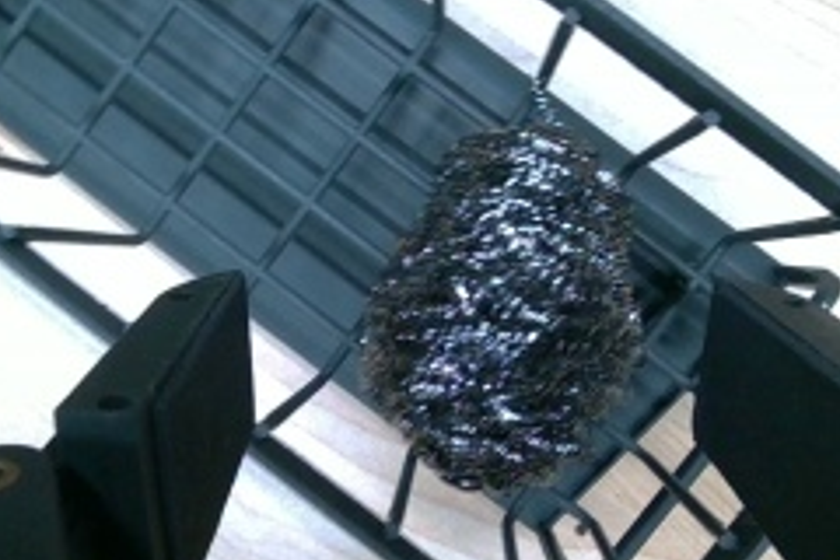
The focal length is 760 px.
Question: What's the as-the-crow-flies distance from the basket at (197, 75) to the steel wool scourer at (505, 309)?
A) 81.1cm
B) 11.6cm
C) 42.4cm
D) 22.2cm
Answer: B)

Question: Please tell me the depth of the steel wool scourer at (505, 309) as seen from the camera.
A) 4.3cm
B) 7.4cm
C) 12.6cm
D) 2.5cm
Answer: C)

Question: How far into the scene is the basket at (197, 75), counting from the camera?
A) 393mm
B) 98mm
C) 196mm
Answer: C)

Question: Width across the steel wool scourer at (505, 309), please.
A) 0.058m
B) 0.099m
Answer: A)

